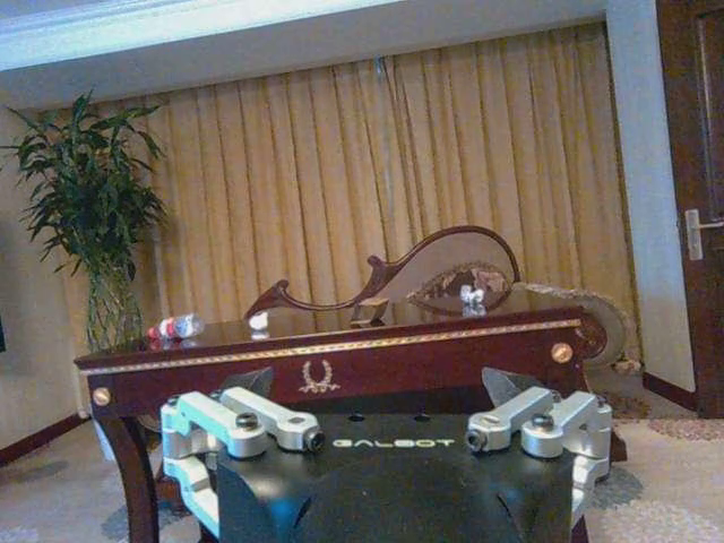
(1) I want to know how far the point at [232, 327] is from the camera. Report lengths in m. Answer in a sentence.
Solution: The z-distance from the camera to the point at [232, 327] is 1.26 m.
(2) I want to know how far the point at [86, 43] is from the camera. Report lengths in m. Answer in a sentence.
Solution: The z-distance from the camera to the point at [86, 43] is 2.44 m.
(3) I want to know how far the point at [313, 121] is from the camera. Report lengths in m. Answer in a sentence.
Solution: The z-distance from the camera to the point at [313, 121] is 3.13 m.
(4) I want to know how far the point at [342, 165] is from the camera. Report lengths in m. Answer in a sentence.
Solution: The z-distance from the camera to the point at [342, 165] is 3.12 m.
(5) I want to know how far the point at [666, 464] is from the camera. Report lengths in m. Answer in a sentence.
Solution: The z-distance from the camera to the point at [666, 464] is 1.76 m.
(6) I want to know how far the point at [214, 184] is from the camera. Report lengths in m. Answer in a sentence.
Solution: The z-distance from the camera to the point at [214, 184] is 3.20 m.
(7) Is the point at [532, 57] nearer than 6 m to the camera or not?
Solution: yep
